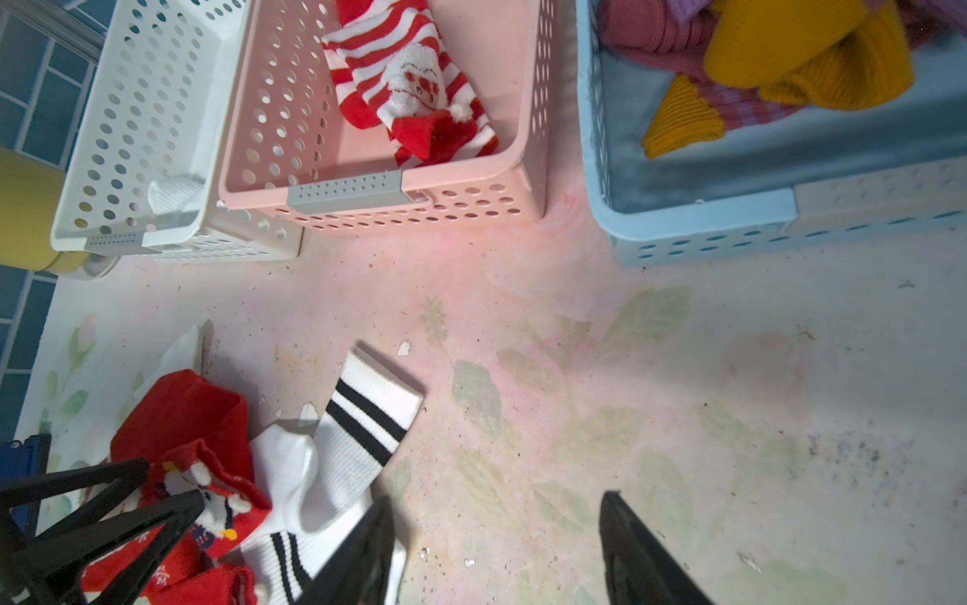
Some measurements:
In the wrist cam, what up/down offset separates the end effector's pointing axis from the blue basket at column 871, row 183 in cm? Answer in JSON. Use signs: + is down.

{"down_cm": -7.4}

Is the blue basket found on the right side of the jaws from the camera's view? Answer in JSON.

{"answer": true}

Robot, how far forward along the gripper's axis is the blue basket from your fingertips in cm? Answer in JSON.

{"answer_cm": 5.3}

